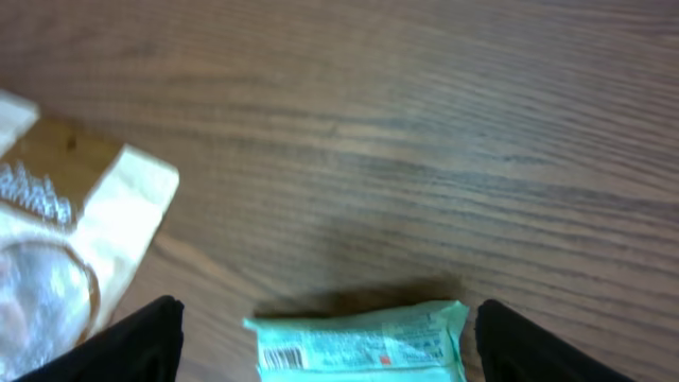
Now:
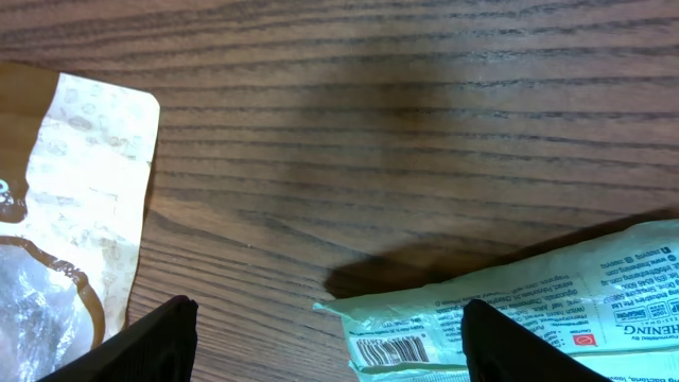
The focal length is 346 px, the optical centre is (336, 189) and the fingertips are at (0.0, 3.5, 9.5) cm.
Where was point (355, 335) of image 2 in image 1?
[263, 344]
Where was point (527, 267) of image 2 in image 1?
[365, 317]
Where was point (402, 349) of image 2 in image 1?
[289, 356]
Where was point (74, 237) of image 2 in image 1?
[100, 251]
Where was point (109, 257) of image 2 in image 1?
[117, 269]
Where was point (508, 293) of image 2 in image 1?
[351, 328]
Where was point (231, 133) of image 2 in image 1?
[221, 206]
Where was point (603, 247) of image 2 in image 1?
[403, 310]
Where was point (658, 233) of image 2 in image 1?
[430, 306]
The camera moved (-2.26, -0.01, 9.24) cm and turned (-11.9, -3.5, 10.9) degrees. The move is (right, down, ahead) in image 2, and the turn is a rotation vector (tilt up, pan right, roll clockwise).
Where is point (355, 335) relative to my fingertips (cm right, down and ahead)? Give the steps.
Same point in image 1: (263, 344)
Lens distortion: small
With the camera's turn undone = (263, 344) rotated by (11.9, 3.5, -10.9) degrees = (311, 271)
Shift in y = 271 − 335 = -64 px
Pixels from centre = 271 − 189 = 82 px
Depth = (focal length × move down − pixels from centre × move ahead) ÷ shift = (346 × (-0.01) − 82 × 9.24) ÷ (-64) = (-3.46 − 757.68) ÷ (-64) = -761.14 ÷ (-64) = 11.9 cm
Right of the camera = (x − centre x) × depth ÷ focal length = (355 − 336) × 11.9 ÷ 346 = 0.7 cm
Down from the camera = (y − centre y) × depth ÷ focal length = (335 − 189) × 11.9 ÷ 346 = 5.0 cm
Offset = (right, down, depth) − fingertips = (0.7, 5.0, 11.9) − (0.0, 3.5, 9.5) = (0.7, 1.5, 2.4) cm
Between the fingers? no
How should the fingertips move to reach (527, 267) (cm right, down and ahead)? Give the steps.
Same point in image 1: (365, 317)
Lens distortion: small
With the camera's turn undone = (365, 317) rotated by (11.9, 3.5, -10.9) degrees = (400, 232)
Shift in x = 400 − 527 = -127 px
Pixels from centre = 400 − 336 = 64 px
Depth = (focal length × move right − pixels from centre × move ahead) ÷ shift = (346 × (-2.26) − 64 × 9.24) ÷ (-127) = (-781.96 − 591.36) ÷ (-127) = -1373.32 ÷ (-127) = 10.8 cm
Right of the camera = (x − centre x) × depth ÷ focal length = (527 − 336) × 10.8 ÷ 346 = 6.0 cm
Down from the camera = (y − centre y) × depth ÷ focal length = (267 − 189) × 10.8 ÷ 346 = 2.4 cm
Offset = (right, down, depth) − fingertips = (6.0, 2.4, 10.8) − (0.0, 3.5, 9.5) = (6.0, -1.1, 1.3) cm
Between the fingers? no
